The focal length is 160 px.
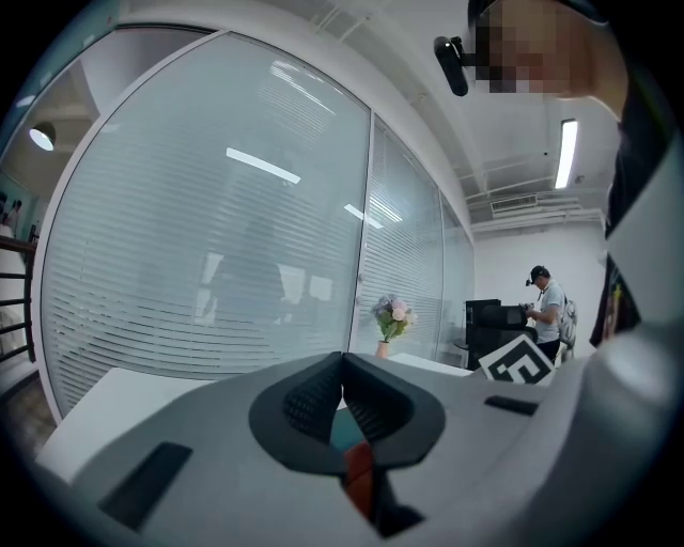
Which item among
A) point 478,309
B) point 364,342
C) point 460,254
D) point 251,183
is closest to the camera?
point 251,183

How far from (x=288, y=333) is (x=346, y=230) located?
0.455 metres

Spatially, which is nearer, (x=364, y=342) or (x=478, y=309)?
(x=364, y=342)

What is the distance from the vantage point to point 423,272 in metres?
1.087

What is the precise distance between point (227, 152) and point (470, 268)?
3325mm

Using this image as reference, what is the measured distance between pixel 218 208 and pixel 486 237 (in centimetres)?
407.3

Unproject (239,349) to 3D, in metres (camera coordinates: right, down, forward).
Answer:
(-0.292, 0.222, 0.394)

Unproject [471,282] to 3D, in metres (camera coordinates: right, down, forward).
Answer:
(2.336, 0.172, 2.426)

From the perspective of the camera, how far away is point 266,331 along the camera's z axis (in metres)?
0.450

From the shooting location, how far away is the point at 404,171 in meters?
1.023

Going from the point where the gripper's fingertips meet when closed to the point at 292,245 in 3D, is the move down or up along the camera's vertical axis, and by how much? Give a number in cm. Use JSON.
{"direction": "up", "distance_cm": 14.5}

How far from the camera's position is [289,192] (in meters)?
0.504

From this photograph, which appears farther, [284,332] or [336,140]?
[336,140]

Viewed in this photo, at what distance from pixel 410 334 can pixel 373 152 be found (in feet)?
3.750

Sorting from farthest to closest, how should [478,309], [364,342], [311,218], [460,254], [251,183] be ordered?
1. [460,254]
2. [478,309]
3. [364,342]
4. [311,218]
5. [251,183]

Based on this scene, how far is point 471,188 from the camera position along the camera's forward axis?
2.403 metres

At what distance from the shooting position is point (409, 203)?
1.017 m

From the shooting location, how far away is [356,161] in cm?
71.0

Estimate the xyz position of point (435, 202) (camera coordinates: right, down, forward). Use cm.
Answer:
(92.3, -69.4, 137.8)

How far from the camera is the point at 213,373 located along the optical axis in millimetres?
335

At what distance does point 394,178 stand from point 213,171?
38.12 inches

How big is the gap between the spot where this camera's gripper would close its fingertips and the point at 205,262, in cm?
44.9

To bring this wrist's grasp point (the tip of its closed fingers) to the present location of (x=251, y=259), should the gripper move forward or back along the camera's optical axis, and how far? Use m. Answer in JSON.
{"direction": "forward", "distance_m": 0.323}

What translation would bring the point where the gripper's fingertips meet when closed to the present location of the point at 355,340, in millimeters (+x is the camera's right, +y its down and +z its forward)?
(51, 231, 539)

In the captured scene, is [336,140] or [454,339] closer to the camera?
[336,140]

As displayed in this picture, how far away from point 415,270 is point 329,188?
2.422ft

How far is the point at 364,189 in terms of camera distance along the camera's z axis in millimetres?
733
